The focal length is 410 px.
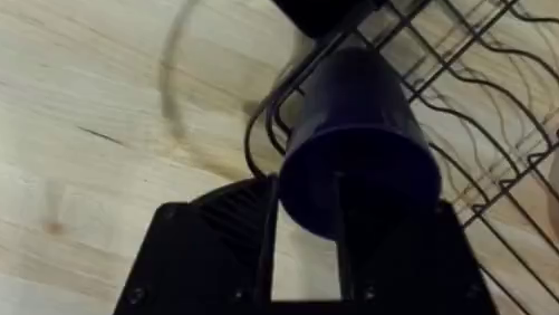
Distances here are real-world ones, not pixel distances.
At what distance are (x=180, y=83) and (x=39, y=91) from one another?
0.312 ft

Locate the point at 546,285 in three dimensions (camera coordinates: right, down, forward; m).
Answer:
(0.242, 0.116, 0.361)

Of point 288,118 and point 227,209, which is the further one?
point 288,118

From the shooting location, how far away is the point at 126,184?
0.313m

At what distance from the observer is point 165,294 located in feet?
0.402

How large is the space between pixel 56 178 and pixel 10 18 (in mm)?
112

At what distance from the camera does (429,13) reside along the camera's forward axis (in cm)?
28.2

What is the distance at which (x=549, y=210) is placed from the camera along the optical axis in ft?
1.104

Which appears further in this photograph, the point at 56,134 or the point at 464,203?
the point at 464,203

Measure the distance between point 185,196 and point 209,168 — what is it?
0.096 feet

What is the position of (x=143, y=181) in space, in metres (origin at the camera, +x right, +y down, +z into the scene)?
(-0.102, 0.018, 0.312)

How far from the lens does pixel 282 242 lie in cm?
33.5

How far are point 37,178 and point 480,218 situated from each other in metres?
0.345

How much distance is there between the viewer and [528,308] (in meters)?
0.369

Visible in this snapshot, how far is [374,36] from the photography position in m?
0.284

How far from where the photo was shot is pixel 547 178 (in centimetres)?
32.7

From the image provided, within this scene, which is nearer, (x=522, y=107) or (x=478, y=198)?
(x=522, y=107)

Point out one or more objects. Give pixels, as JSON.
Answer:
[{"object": "black wire rack", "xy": [518, 123]}, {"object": "dark navy cup", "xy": [356, 123]}]
